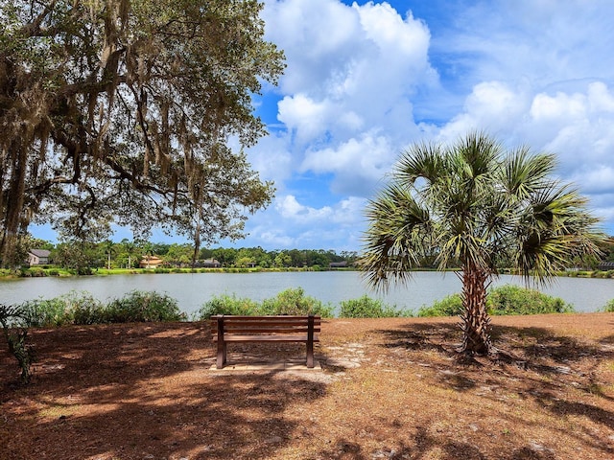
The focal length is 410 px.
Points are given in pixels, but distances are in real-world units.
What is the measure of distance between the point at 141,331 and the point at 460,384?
6.86 m

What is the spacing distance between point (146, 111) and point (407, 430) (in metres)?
8.23

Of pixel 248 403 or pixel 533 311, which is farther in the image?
pixel 533 311

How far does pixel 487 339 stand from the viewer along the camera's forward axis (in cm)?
710

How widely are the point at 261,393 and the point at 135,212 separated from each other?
8923 millimetres

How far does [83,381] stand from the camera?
550cm

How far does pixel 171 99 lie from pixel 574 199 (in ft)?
27.3

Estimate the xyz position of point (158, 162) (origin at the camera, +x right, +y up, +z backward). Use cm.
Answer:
(-318, 145, -884)

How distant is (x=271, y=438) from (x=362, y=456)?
83cm

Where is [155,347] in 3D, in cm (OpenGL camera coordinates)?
(-280, -218, -764)

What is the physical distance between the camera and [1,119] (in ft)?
21.5

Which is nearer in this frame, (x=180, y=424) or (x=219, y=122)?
(x=180, y=424)

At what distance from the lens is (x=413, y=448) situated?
11.8 ft

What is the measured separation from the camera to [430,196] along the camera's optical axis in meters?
7.13

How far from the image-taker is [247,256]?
7962 cm

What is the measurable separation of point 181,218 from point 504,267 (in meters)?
8.89

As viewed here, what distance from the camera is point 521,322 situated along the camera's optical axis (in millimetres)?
10734

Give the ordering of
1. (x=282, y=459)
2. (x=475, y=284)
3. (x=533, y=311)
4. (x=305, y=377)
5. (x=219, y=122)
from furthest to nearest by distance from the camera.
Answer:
(x=533, y=311) > (x=219, y=122) > (x=475, y=284) > (x=305, y=377) > (x=282, y=459)

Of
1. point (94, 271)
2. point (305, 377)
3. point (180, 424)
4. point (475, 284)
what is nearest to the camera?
point (180, 424)

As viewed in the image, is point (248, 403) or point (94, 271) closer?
point (248, 403)

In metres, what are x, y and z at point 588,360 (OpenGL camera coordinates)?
(4.82, -2.24, -7.05)

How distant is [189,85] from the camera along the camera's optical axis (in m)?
8.93

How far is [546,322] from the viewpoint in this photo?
1062 centimetres
